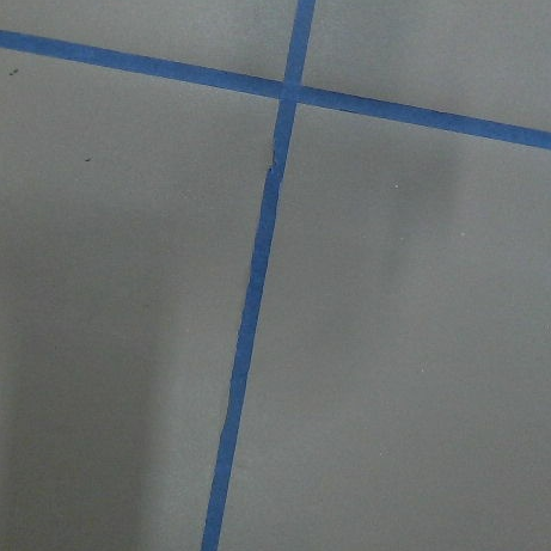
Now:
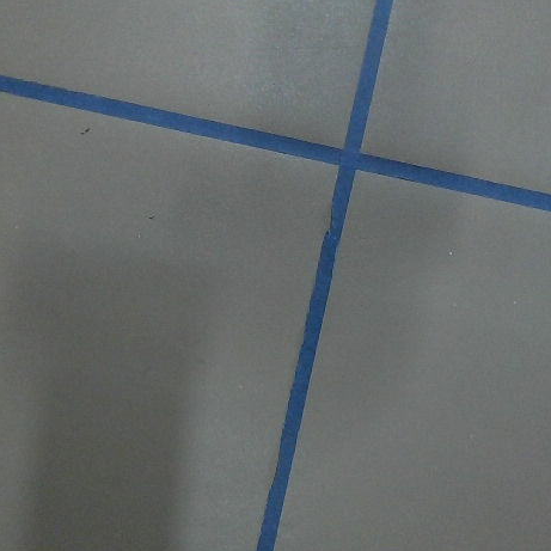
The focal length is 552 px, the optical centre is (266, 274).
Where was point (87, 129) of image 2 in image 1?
[16, 70]
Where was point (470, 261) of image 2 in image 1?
[416, 193]
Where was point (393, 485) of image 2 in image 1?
[346, 422]
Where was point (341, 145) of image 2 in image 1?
[281, 77]
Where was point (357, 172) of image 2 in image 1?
[299, 106]
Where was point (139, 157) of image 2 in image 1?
[71, 97]
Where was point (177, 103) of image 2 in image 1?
[108, 39]
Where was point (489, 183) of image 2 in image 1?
[434, 112]
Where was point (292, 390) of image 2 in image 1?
[240, 331]
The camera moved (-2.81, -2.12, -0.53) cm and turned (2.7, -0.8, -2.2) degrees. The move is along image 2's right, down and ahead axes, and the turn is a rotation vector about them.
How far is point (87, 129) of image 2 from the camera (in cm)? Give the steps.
In image 1: (16, 70)
Lens distortion: small
With the camera's turn undone = (16, 70) rotated by (-2.7, 0.8, 2.2) degrees = (37, 91)
Parallax in x = 37 - 87 = -50 px
Pixels from centre = 37 - 266 = -229 px
Depth = (focal length * move right - pixels from centre * move ahead) / parallax = (552 * (-2.81) - (-229) * (-0.53)) / (-50) = (-1551.12 - 121.37) / (-50) = -1672.49 / (-50) = 33.4 cm
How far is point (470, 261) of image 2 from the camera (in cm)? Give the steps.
In image 1: (416, 193)
Lens distortion: small
With the camera's turn undone = (416, 193) rotated by (-2.7, 0.8, 2.2) degrees = (426, 225)
Parallax in x = 426 - 470 = -44 px
Pixels from centre = 426 - 266 = 160 px
Depth = (focal length * move right - pixels from centre * move ahead) / parallax = (552 * (-2.81) - 160 * (-0.53)) / (-44) = (-1551.12 - (-84.8)) / (-44) = -1466.32 / (-44) = 33.3 cm
